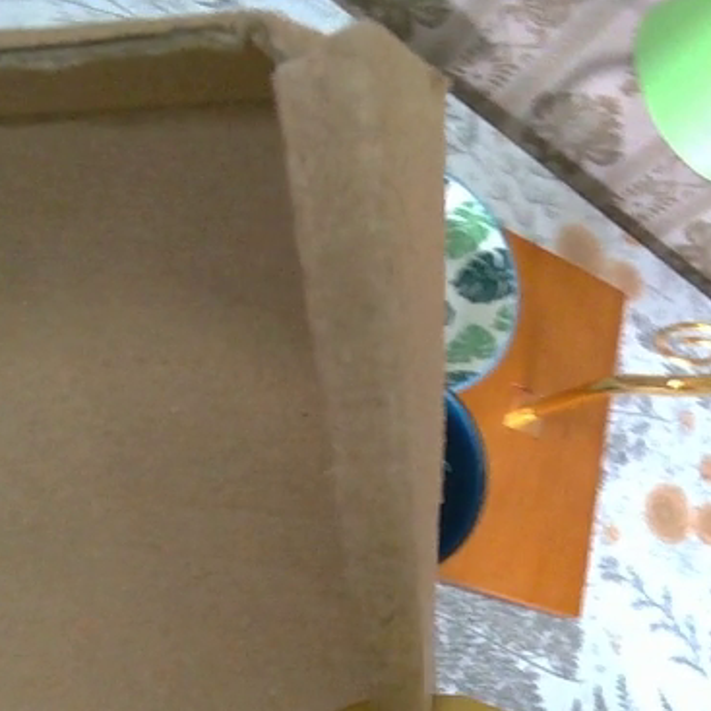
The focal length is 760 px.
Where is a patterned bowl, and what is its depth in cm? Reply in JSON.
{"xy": [481, 281], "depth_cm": 40.7}
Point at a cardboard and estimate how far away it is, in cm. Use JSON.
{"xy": [107, 278], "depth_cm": 10.8}
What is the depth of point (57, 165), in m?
0.102
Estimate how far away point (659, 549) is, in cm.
48.9
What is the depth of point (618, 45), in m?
0.423
